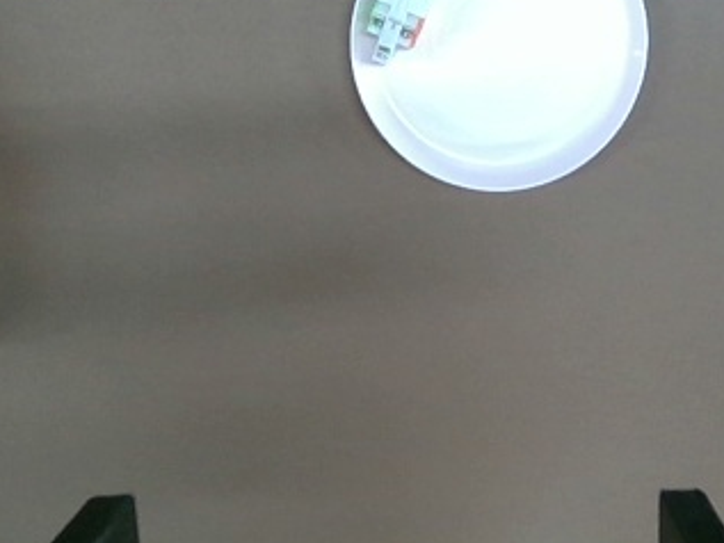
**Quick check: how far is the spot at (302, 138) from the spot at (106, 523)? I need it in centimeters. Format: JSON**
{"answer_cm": 44.9}

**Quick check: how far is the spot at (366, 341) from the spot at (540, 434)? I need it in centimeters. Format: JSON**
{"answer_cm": 13.8}

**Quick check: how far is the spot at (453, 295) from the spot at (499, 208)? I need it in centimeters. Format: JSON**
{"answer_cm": 6.7}

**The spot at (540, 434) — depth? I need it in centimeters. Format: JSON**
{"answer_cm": 61.9}

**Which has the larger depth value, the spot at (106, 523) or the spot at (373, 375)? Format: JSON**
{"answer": "spot at (373, 375)"}

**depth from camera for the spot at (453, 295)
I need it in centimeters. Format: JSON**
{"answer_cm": 59.7}

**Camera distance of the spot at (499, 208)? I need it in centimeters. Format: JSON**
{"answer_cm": 57.7}

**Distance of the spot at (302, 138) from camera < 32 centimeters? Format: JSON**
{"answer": false}

